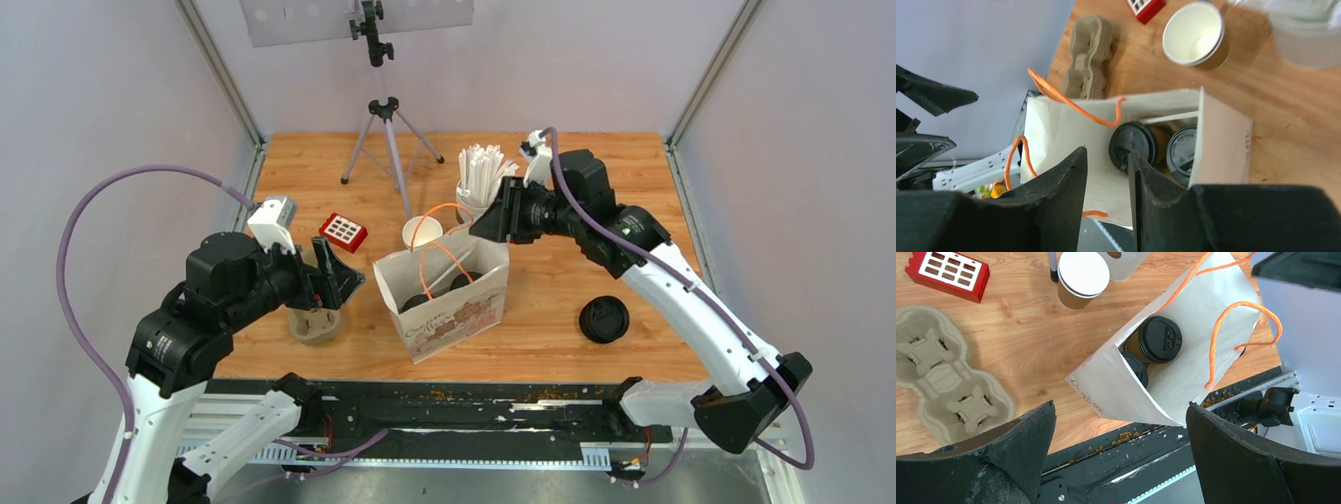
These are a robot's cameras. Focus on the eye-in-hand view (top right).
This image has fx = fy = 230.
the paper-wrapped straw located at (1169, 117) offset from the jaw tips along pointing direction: 15.4 cm
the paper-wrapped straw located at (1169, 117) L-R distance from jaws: right: 8.8 cm
